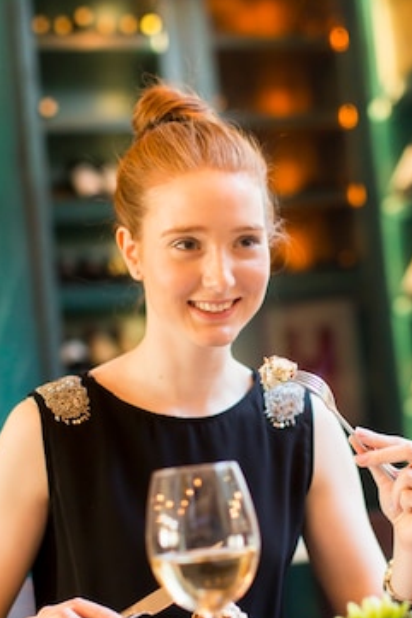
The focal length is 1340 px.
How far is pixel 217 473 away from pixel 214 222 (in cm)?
81

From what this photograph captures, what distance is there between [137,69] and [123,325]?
4.03ft

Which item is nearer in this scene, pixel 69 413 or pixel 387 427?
pixel 69 413

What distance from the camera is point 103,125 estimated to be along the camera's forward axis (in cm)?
618

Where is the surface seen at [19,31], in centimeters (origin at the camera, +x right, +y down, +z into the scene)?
(-69, -103, 504)

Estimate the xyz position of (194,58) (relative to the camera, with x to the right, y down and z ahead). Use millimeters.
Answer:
(-55, -1157, 6267)

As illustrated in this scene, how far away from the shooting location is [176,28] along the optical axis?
20.8ft

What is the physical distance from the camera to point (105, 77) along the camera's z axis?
6.45 meters

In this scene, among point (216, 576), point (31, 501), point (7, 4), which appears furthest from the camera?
point (7, 4)

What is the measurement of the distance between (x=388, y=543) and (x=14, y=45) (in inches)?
127

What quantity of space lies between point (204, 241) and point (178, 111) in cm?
29

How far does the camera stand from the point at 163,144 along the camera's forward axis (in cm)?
202

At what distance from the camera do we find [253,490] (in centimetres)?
198

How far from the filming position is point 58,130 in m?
6.16

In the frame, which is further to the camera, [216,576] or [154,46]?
[154,46]

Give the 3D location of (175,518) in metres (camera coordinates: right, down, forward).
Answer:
(-0.03, 0.17, 1.11)

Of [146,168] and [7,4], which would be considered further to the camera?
[7,4]

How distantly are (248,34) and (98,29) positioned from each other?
77 centimetres

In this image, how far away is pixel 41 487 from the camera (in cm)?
190

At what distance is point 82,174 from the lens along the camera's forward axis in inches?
243

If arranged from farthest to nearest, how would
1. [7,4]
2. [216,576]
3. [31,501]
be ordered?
[7,4], [31,501], [216,576]

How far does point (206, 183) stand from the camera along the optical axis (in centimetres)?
193

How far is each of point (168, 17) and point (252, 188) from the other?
4.56m
